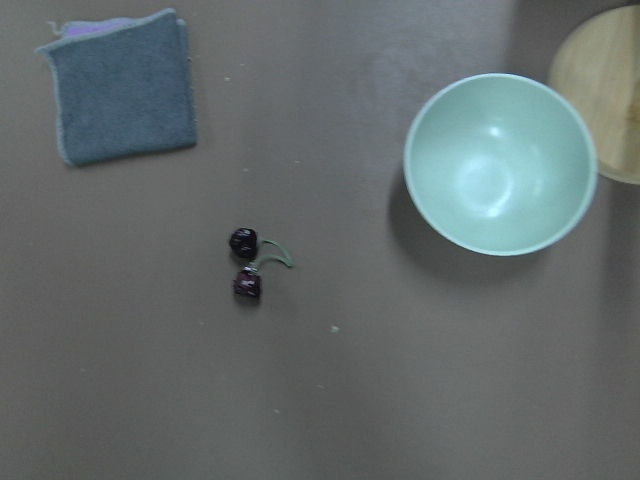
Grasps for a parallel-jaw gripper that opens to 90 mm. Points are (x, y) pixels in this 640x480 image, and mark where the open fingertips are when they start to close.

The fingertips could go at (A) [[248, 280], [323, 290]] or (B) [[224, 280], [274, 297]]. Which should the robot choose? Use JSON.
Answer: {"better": "B", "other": "finger_hits_object"}

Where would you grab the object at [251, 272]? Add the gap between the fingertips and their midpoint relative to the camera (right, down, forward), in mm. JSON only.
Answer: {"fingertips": [[226, 284], [273, 283]], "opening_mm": 40, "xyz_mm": [-60, 38, 391]}

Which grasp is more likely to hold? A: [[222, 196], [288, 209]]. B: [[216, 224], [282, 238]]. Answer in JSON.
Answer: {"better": "B", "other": "misses"}

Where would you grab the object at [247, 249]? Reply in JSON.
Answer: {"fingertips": [[219, 236], [274, 249]]}

